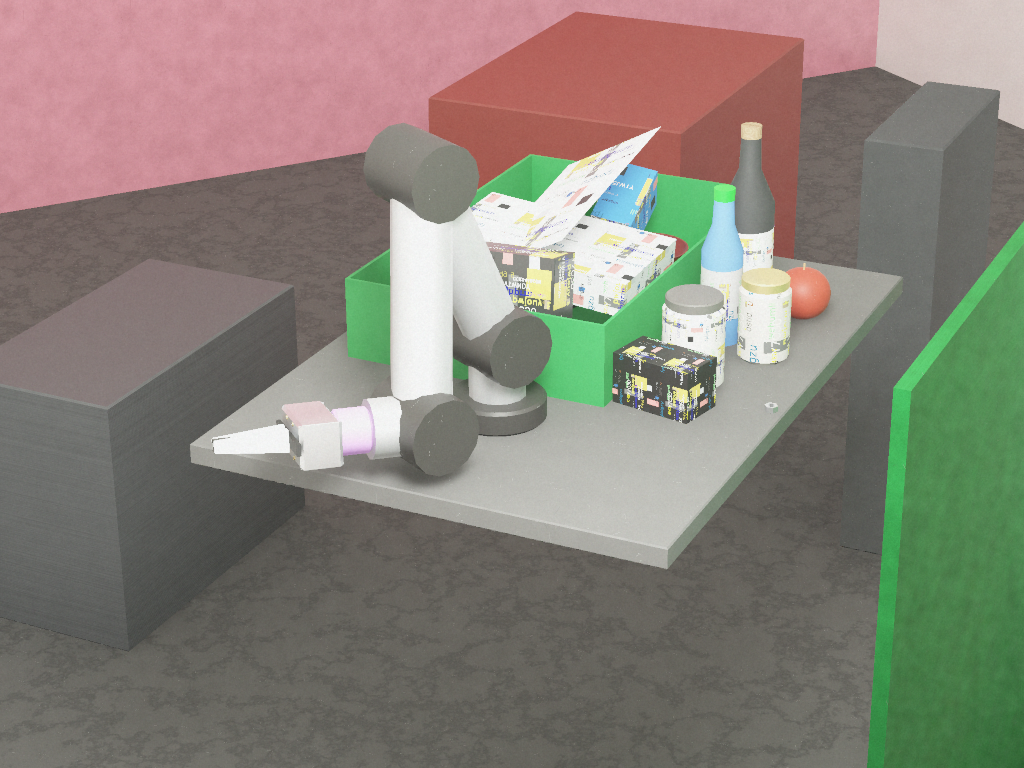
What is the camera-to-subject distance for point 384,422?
2.79 meters

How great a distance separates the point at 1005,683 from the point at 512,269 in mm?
952

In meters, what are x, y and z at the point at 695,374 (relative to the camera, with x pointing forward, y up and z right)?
(2.983, 0.013, 0.244)

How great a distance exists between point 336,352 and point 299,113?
3.59m

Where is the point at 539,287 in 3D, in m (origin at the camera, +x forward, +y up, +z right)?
(3.131, 0.135, 0.038)

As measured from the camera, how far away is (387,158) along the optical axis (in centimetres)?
278.3

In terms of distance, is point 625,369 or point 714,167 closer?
point 625,369

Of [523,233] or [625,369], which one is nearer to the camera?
[625,369]

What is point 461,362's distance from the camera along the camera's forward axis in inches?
118.16

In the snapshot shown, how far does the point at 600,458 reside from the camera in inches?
114.43

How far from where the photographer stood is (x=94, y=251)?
6.11 m

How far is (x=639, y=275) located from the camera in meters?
3.22

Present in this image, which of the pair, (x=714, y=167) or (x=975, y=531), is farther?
(x=714, y=167)

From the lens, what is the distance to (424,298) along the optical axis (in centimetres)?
278.6

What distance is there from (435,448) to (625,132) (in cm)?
196.1

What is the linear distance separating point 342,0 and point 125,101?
717 mm

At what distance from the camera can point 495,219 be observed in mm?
3347

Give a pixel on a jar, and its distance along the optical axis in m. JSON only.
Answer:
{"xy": [764, 316], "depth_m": 3.133}

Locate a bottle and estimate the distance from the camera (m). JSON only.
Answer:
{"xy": [724, 257], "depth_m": 3.175}
